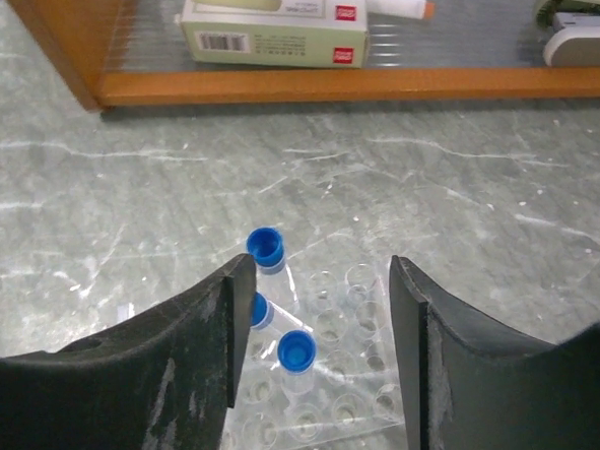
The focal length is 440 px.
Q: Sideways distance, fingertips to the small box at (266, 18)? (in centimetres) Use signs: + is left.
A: +3.8
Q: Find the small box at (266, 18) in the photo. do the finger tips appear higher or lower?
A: lower
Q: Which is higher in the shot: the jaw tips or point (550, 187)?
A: point (550, 187)
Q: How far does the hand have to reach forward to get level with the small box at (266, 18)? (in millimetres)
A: 175
